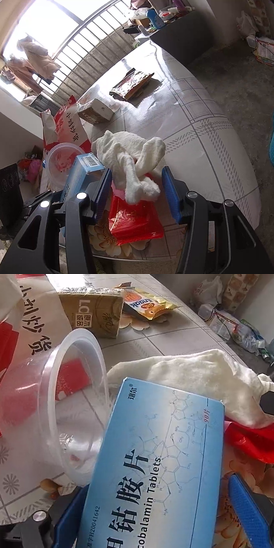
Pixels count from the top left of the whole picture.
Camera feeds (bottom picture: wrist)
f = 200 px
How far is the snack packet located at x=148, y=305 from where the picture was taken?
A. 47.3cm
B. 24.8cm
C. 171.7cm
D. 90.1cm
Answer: B
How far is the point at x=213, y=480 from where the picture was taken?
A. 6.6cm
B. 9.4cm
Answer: B
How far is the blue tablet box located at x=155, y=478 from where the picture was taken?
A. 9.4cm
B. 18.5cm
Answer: A
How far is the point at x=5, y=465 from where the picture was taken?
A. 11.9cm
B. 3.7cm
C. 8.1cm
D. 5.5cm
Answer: A
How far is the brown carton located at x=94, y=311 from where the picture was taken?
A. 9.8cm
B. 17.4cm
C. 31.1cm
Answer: B
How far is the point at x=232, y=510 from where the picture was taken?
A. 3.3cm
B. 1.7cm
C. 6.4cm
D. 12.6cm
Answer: D
